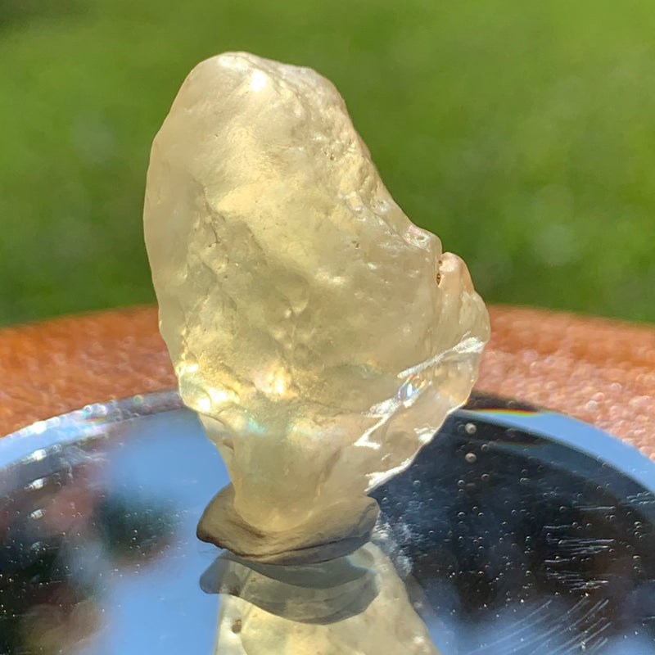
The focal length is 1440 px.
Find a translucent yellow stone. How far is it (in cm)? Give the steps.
Location: (300, 295)
Opposite edges: (226, 53), (361, 512)
Span in the image = √((361 − 226)² + (512 − 53)²) = 478 px
Actual span ≈ 2.8 cm
Depth = focal length × actual span / span in the image = 1440 × 2.8 / 478 = 8.4 cm
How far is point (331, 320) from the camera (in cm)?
8.2
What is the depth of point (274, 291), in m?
0.083
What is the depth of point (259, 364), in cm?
8.4
